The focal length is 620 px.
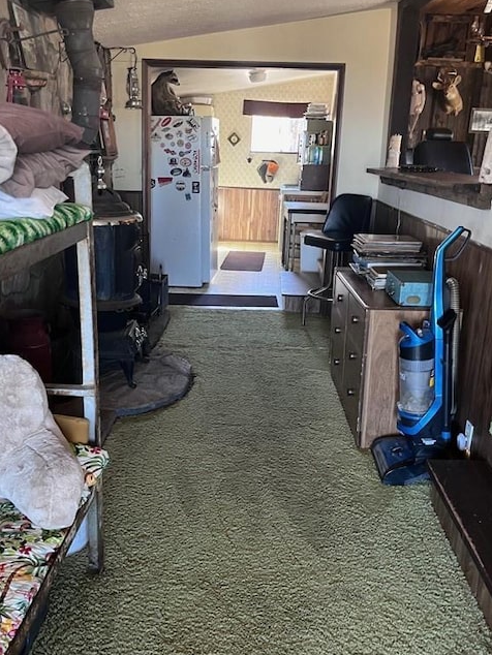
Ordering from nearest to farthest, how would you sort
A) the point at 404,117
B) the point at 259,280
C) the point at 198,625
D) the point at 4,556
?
1. the point at 4,556
2. the point at 198,625
3. the point at 404,117
4. the point at 259,280

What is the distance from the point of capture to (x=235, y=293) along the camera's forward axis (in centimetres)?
570

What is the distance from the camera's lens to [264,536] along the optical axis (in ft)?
7.08

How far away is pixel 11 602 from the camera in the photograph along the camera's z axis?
1.28 meters

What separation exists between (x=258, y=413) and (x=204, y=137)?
10.0ft

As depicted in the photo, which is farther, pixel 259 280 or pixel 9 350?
pixel 259 280

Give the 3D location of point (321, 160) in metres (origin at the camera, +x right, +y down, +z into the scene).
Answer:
(0.84, -1.86, 6.92)

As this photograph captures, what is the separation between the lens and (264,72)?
6822 millimetres

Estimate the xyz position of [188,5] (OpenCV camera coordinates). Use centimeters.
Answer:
(-32, -181, 348)

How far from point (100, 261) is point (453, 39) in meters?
3.06

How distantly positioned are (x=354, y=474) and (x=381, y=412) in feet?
1.14

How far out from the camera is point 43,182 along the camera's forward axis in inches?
61.4

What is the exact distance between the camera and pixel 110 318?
336 cm

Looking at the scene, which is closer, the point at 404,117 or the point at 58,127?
the point at 58,127

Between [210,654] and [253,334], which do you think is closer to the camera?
[210,654]

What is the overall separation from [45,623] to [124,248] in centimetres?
202

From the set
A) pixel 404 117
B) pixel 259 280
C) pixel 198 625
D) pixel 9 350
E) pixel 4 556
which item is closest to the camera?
pixel 4 556

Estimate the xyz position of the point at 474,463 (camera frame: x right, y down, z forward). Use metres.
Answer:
(0.89, 0.53, 2.40)

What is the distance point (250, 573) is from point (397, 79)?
363 centimetres

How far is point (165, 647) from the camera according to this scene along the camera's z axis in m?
1.66

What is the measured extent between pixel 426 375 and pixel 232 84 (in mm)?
6062

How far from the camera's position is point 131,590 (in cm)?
186

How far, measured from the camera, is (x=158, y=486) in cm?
245
